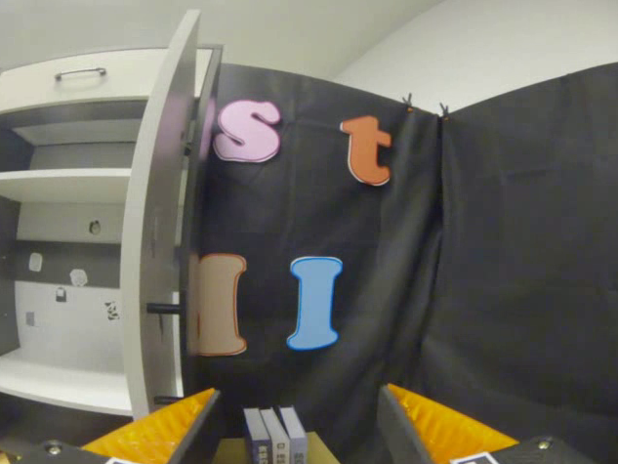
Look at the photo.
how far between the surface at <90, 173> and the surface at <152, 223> About 30.5 cm apart.
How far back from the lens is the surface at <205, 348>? Maybe 75.1 cm.
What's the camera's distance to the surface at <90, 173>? Maybe 42.2 cm.
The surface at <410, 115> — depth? It's roughly 104.6 cm from the lens.
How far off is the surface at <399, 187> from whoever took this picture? The camera is 96.5 cm from the surface at <399, 187>.
